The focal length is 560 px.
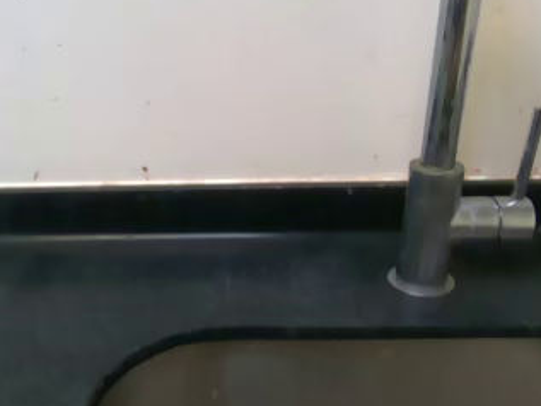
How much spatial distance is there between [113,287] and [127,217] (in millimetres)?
88

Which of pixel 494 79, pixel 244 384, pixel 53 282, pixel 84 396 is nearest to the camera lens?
pixel 84 396

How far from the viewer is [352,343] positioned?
0.359 m

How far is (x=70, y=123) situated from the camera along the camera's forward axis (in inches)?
18.66

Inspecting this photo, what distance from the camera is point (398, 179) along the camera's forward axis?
1.608 feet

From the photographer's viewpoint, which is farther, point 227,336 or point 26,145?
point 26,145

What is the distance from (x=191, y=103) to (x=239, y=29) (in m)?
0.070

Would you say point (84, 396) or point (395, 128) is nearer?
point (84, 396)

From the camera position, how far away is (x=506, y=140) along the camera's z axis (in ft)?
1.617

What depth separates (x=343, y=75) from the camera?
0.466 meters

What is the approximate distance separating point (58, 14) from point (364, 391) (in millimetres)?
363

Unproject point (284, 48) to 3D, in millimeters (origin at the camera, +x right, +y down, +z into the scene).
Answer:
(10, -122, 457)

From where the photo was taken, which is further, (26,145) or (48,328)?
(26,145)

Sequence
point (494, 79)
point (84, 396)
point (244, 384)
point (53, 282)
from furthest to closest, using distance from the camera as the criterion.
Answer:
point (494, 79) > point (53, 282) > point (244, 384) > point (84, 396)

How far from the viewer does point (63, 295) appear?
1.333 ft

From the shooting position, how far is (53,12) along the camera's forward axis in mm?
442

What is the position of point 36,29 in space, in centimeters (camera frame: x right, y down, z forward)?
(-18.8, -13.8, 44.5)

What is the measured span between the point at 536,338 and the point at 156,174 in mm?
321

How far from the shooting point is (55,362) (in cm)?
33.4

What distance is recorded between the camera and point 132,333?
360mm

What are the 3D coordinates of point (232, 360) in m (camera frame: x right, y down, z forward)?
(-0.025, 0.102, 0.355)

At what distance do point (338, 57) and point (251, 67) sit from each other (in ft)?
0.229

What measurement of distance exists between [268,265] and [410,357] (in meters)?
0.132
